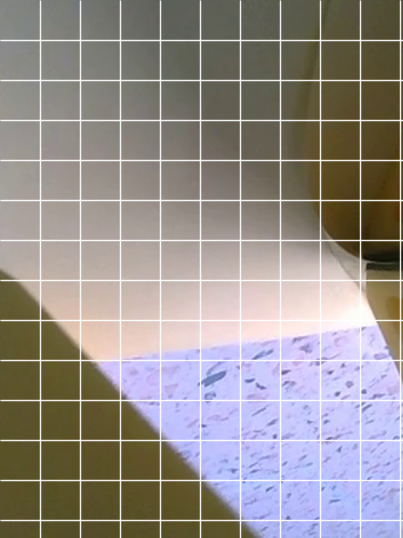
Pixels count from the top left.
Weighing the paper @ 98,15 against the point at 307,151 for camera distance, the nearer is the paper @ 98,15.
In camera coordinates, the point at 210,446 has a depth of 5 inches.
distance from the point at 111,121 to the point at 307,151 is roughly 1 inch
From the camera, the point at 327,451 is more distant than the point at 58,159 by 3 inches.
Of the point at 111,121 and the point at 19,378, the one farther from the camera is the point at 111,121.
